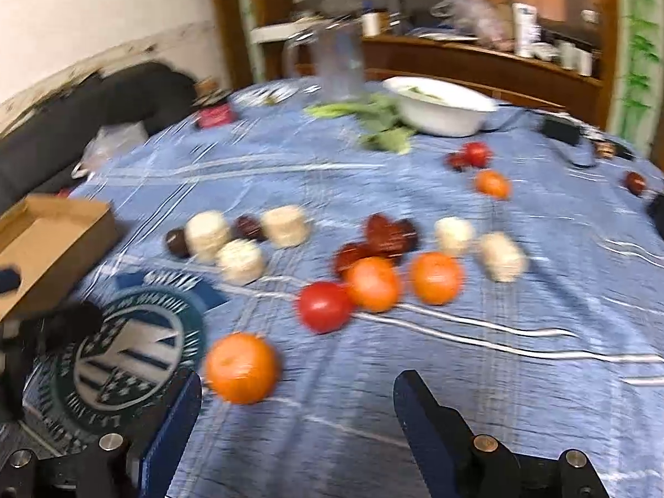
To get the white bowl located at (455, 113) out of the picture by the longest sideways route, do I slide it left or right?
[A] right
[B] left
B
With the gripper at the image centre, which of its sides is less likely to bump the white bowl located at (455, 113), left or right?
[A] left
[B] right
A
